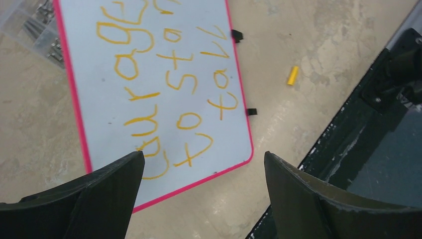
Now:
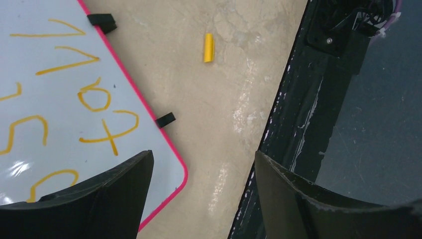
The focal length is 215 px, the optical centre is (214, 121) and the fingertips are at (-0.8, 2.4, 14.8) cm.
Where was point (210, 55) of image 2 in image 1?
[293, 81]
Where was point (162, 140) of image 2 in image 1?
[245, 124]
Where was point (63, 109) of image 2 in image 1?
[205, 78]
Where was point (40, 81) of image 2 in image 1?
[200, 57]
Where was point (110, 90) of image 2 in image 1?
[229, 78]
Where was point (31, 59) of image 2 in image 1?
[200, 43]
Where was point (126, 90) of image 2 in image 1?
[236, 82]
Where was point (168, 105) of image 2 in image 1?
[254, 104]
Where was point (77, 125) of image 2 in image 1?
[209, 90]
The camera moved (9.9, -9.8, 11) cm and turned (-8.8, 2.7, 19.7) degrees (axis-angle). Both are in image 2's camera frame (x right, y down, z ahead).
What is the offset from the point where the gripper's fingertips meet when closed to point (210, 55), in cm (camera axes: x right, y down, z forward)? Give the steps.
In image 1: (293, 81)
Lens distortion: small
Without the rotation = (293, 81) rotated by (8.8, -2.7, -19.7) degrees = (261, 23)
Parallax in x = 261 − 210 = 51 px
Pixels from centre = 261 − 214 = 47 px
Depth = (focal length × move right − pixels from centre × move ahead) ÷ parallax = (215 × 9.9 − 47 × 11) ÷ 51 = (2128.5 − 517) ÷ 51 = 1611.5 ÷ 51 = 31.6 cm
Right of the camera = (x − centre x) × depth ÷ focal length = (210 − 214) × 31.6 ÷ 215 = -0.6 cm
Down from the camera = (y − centre y) × depth ÷ focal length = (55 − 121) × 31.6 ÷ 215 = -9.7 cm
Offset = (right, down, depth) − fingertips = (-0.6, -9.7, 31.6) − (-0.8, 2.4, 14.8) = (0.2, -12.1, 16.8) cm
Between the fingers? no
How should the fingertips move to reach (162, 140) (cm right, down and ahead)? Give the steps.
In image 1: (245, 124)
Lens distortion: small
Without the rotation = (245, 124) rotated by (8.8, -2.7, -19.7) degrees = (229, 82)
Parallax in x = 229 − 162 = 67 px
Pixels from centre = 229 − 214 = 15 px
Depth = (focal length × move right − pixels from centre × move ahead) ÷ parallax = (215 × 9.9 − 15 × 11) ÷ 67 = (2128.5 − 165) ÷ 67 = 1963.5 ÷ 67 = 29.3 cm
Right of the camera = (x − centre x) × depth ÷ focal length = (162 − 214) × 29.3 ÷ 215 = -7.1 cm
Down from the camera = (y − centre y) × depth ÷ focal length = (140 − 121) × 29.3 ÷ 215 = 2.6 cm
Offset = (right, down, depth) − fingertips = (-7.1, 2.6, 29.3) − (-0.8, 2.4, 14.8) = (-6.3, 0.2, 14.5) cm
Between the fingers? no
